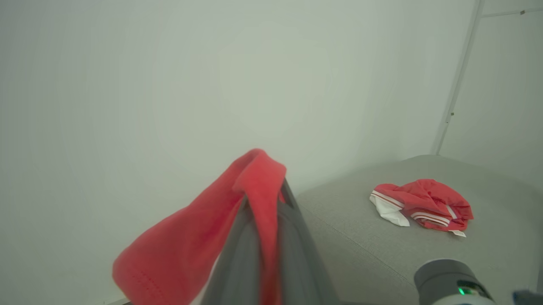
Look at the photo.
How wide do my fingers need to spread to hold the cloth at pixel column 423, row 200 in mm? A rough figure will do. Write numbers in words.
One hundred sixteen millimetres.
